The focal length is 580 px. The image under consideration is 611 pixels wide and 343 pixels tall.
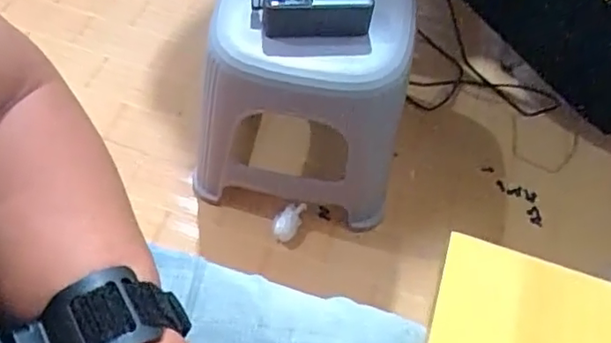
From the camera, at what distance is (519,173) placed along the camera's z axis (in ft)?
3.236

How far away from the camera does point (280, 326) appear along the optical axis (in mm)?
373

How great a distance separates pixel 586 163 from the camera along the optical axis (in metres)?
0.954

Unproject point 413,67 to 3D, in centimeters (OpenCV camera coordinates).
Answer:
(20.6, -19.8, 110.1)

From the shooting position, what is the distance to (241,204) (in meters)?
0.920

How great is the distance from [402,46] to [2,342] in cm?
60.3

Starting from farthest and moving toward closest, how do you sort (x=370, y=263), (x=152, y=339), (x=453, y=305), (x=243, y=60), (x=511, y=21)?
(x=511, y=21), (x=370, y=263), (x=243, y=60), (x=453, y=305), (x=152, y=339)

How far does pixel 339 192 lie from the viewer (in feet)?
2.836

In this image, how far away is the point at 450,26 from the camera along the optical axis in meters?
1.051

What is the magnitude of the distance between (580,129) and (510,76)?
15.9 cm

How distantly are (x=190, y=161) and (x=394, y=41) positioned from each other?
41.5 centimetres

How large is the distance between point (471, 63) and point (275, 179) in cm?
45.8

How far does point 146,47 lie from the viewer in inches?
47.86

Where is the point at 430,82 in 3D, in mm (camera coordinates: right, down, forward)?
(235, -168, 1093)

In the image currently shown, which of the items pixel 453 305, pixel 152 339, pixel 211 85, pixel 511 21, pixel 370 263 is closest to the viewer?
pixel 152 339

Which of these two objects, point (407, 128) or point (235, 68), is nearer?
point (235, 68)

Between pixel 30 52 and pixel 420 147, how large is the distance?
2.668 feet

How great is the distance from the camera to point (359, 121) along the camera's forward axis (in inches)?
30.26

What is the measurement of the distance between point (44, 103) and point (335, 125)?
0.528 metres

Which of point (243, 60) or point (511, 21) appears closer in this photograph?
point (243, 60)

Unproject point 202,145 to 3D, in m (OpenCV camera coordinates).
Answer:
(-0.164, -0.041, 0.912)

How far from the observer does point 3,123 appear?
0.254 meters
